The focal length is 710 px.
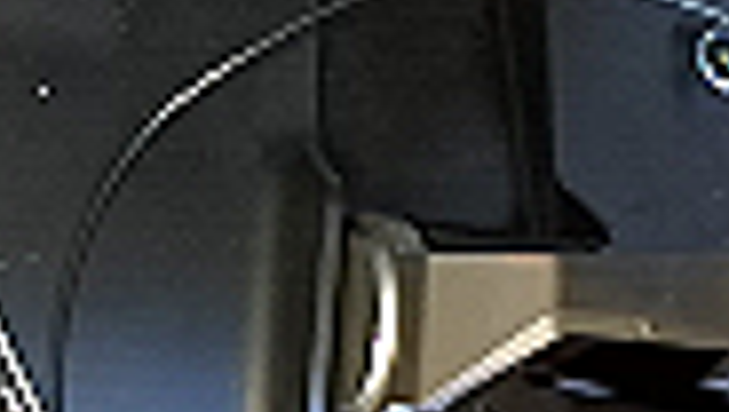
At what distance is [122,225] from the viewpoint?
0.39 metres

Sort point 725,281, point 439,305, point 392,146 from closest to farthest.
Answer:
1. point 725,281
2. point 439,305
3. point 392,146

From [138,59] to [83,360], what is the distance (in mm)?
180

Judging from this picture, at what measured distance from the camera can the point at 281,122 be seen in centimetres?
45.1

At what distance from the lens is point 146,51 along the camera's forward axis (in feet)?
1.38

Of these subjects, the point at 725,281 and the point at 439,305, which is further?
the point at 439,305

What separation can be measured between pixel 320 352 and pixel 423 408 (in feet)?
0.24

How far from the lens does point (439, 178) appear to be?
1.738 feet

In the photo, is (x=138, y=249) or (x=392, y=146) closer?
(x=138, y=249)

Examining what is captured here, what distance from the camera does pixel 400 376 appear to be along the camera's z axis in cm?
34.8

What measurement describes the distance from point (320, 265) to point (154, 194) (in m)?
0.10

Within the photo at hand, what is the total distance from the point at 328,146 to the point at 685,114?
0.32m

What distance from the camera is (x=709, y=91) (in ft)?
2.11

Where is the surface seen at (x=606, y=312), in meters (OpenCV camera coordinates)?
(0.085, 0.039, 0.267)

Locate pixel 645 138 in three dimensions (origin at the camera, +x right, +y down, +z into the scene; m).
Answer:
(0.220, -0.053, 0.596)

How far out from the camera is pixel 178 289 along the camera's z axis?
0.40 meters

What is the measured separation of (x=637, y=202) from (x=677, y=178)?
51mm

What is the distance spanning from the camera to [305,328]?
39.9 centimetres

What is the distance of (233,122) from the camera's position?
0.44 m

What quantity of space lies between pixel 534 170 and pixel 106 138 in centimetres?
31.9

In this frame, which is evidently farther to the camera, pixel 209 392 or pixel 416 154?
pixel 416 154

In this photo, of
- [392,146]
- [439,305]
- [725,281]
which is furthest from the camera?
[392,146]

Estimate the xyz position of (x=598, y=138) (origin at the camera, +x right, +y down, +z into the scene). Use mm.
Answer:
(177, -51, 572)
